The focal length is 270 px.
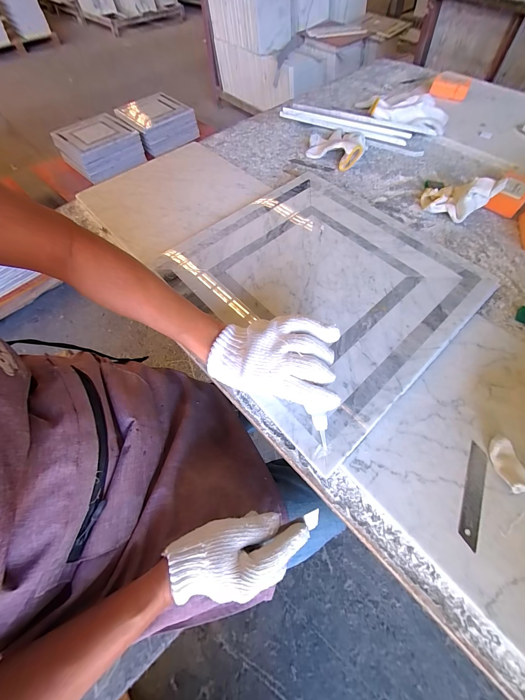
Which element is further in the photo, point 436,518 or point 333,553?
point 333,553

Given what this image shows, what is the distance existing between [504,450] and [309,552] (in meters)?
0.291

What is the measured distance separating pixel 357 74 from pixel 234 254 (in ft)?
2.968

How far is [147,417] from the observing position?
0.379 meters

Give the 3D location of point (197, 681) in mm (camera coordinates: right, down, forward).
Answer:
(-178, 911, 771)

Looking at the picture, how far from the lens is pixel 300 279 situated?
1.312 ft

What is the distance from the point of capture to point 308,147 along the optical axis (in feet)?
1.982

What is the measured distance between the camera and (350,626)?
0.823 m

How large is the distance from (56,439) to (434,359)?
17.24 inches

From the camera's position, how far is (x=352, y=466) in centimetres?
29.9

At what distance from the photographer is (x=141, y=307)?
0.990 feet

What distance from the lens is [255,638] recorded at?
2.659ft

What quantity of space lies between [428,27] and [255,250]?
1.829m

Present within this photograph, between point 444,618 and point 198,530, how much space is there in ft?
0.817

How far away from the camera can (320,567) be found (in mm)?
887

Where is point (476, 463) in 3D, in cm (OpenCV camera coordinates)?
(23.8, 12.5, 29.7)

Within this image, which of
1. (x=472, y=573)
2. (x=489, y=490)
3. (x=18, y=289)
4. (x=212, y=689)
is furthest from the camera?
(x=18, y=289)

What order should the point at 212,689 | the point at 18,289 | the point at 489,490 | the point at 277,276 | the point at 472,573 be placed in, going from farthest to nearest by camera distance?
the point at 18,289
the point at 212,689
the point at 277,276
the point at 489,490
the point at 472,573

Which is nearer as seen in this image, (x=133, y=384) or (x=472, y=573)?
(x=472, y=573)

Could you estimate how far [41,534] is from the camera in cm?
25.1

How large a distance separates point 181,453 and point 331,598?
844mm

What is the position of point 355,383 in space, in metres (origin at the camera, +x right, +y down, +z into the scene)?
(0.115, 0.039, 0.326)
